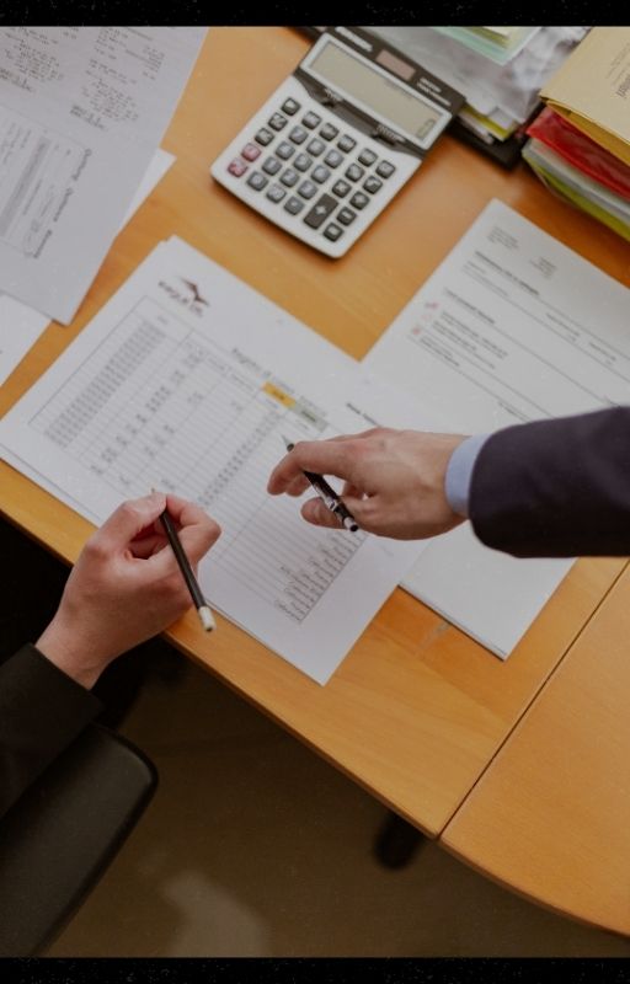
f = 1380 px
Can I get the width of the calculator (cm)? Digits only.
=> 12.3
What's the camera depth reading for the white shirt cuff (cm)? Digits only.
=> 92.4
